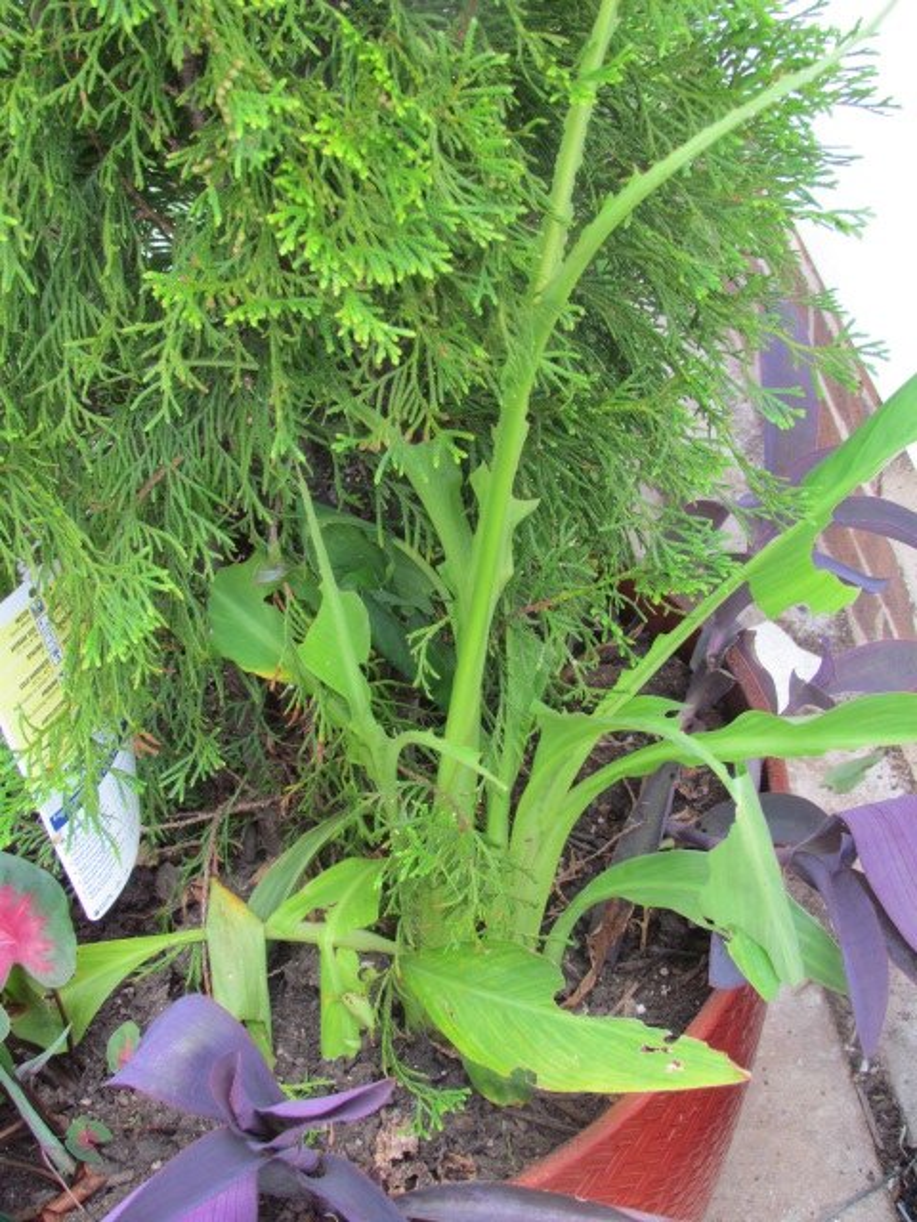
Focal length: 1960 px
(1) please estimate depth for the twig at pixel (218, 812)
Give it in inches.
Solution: ~41.9 inches.
